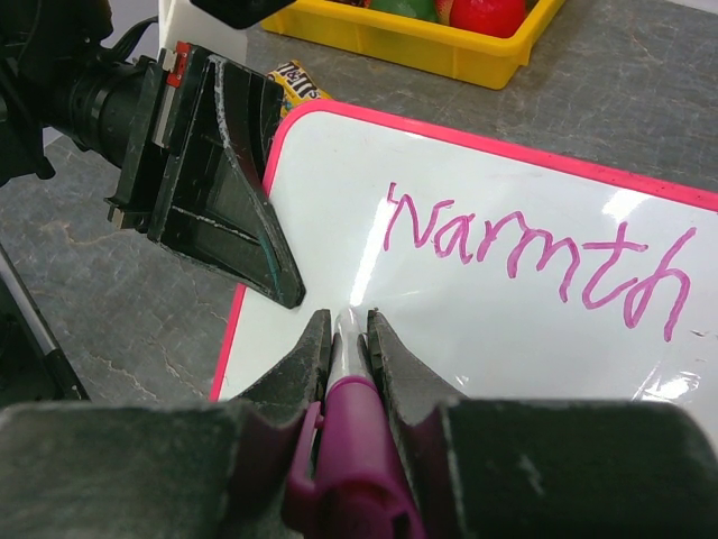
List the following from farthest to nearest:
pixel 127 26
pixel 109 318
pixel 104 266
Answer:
pixel 127 26 → pixel 104 266 → pixel 109 318

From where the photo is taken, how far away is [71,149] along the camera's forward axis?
52.4 centimetres

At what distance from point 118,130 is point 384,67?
14.02 inches

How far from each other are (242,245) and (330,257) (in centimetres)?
4.7

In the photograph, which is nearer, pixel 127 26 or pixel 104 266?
pixel 104 266

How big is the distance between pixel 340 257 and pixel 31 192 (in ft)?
1.545

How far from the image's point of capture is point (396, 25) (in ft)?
1.451

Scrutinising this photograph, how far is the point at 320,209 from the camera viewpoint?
218 mm

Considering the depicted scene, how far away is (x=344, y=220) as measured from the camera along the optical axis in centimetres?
21.2

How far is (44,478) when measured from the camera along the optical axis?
3.1cm

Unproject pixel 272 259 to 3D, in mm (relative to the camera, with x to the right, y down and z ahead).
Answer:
(-43, -5, 221)

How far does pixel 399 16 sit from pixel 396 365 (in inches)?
17.56

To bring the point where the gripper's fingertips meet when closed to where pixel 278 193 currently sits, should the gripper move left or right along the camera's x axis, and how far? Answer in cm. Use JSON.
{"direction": "left", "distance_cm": 3.8}

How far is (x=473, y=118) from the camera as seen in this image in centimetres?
44.0

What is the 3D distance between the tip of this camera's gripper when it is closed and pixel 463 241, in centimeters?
6.9

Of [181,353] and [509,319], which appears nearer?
[509,319]

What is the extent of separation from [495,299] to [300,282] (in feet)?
0.310

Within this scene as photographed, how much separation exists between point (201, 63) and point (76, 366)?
30.0 centimetres

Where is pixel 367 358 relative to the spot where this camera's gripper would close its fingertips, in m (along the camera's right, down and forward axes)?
(0.005, 0.006, -0.029)

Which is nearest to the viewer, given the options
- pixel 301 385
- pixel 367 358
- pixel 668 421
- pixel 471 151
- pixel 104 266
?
pixel 668 421

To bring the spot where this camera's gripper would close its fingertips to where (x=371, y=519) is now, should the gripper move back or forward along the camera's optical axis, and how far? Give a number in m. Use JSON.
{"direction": "back", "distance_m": 0.092}

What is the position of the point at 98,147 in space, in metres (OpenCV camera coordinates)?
(-0.142, -0.067, 0.239)

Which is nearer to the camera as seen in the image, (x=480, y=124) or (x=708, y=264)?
(x=708, y=264)

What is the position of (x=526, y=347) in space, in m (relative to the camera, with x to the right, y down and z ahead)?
(0.069, 0.031, 0.178)

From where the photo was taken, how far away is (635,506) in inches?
1.20

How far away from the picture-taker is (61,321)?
40.1 centimetres

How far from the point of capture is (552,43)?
479 millimetres
